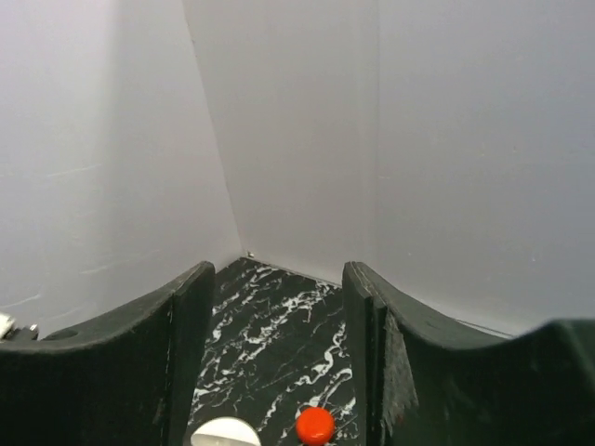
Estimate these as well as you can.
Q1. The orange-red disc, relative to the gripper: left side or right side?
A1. right

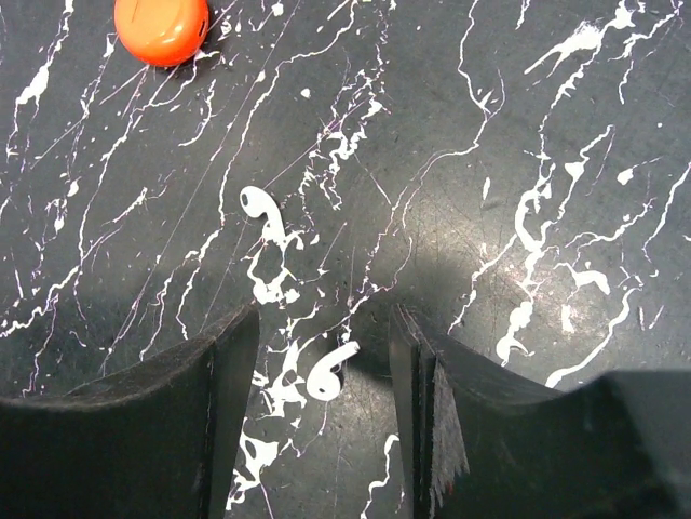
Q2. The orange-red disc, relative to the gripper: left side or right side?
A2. left

